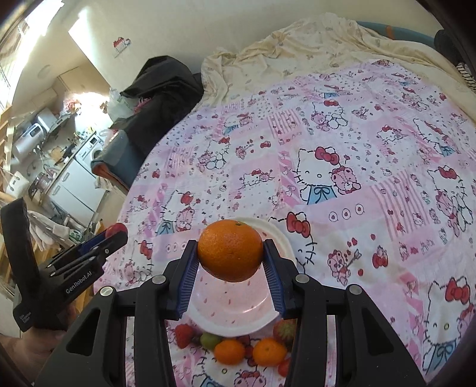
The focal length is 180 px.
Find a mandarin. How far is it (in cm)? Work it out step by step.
Pixel: (230, 246)
Edges: (198, 239), (261, 260)
Size in pixels = √((261 − 198)² + (260 − 239)²) = 66 px
Physical size ≈ 4.0 cm
Depth = focal length × physical size / size in pixels = 180 × 4.0 / 66 = 10.9 cm
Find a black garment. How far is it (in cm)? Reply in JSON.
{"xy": [164, 79], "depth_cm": 92.7}
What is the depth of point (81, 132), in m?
2.111
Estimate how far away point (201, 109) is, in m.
0.755
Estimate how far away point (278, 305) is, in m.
0.067
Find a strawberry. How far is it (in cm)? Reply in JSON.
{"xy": [184, 332], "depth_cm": 22.1}
